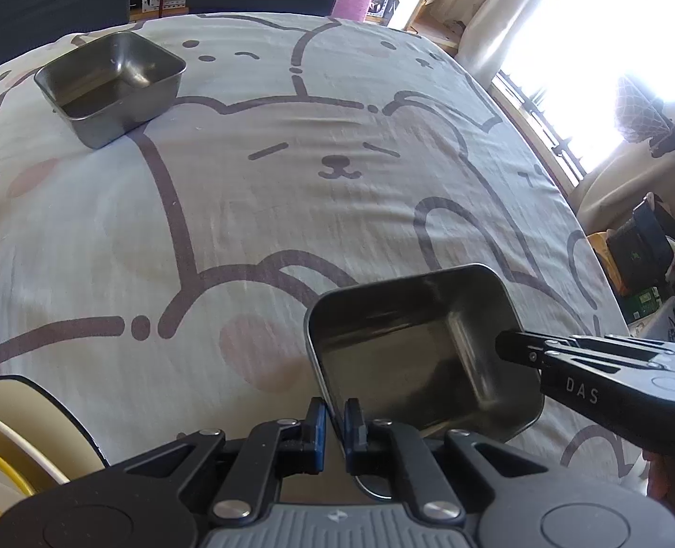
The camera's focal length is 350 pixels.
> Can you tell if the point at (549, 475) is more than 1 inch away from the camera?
yep
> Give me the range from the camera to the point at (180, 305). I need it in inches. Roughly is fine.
The point at (180, 305) sits about 8 inches away.
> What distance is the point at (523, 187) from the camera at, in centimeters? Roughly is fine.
Estimated at 37 centimeters.
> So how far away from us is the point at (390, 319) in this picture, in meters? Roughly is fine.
About 0.21 meters.
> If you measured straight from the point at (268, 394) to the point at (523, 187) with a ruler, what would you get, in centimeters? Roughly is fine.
approx 36 centimeters
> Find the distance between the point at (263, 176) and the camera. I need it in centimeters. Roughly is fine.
Estimated at 26 centimeters.
